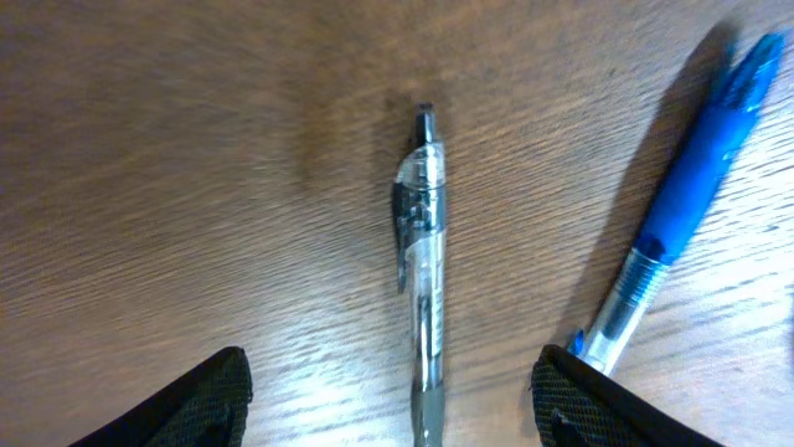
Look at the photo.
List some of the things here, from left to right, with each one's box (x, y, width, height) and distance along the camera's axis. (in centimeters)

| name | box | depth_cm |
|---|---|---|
| clear ballpoint pen | [392, 104, 55, 343] | 10.4 |
| blue pen | [578, 34, 206, 341] | 9.2 |

